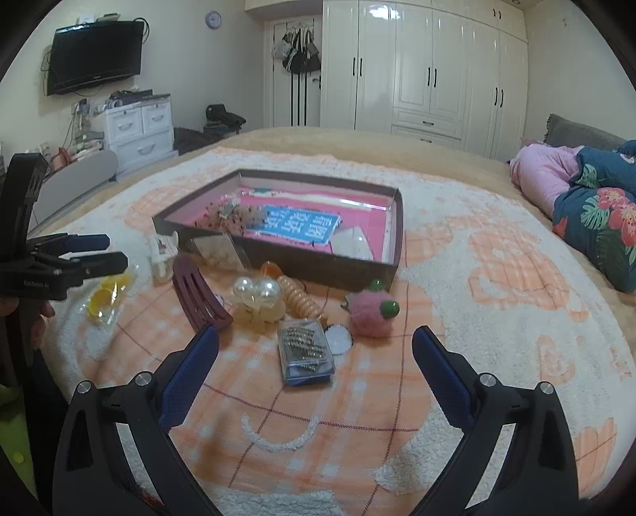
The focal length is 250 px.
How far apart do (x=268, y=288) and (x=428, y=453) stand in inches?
6.45

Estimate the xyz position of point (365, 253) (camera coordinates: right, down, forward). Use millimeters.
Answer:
(51, -8, 247)

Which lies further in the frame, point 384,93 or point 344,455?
point 384,93

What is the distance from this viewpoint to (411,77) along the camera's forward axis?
1.874 m

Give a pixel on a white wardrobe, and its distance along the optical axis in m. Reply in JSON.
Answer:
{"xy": [429, 68], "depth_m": 1.734}

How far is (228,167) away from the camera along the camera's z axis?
579 mm

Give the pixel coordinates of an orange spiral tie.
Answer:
(300, 300)

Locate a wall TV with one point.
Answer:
(95,56)

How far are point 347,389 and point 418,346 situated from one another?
0.068 m

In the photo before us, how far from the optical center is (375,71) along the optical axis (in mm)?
1947

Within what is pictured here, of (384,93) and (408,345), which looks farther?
(384,93)

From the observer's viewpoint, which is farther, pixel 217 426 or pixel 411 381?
pixel 411 381

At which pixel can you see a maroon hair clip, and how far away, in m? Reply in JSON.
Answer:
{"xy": [203, 298], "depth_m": 0.204}

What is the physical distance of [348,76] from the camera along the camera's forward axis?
6.765ft

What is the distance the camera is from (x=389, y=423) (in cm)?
12.1

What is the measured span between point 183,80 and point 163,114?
725 mm

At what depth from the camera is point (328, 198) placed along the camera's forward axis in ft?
1.345

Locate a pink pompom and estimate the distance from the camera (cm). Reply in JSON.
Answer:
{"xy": [372, 314], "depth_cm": 17.3}

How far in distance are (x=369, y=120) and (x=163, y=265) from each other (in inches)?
105.90

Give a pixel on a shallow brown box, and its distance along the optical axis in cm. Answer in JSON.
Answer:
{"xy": [338, 270], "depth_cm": 22.1}

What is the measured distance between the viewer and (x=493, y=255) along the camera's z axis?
0.282 m

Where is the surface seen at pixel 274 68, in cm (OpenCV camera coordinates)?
(-56.7, -267.4, 258.2)

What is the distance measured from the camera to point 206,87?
72.36 inches
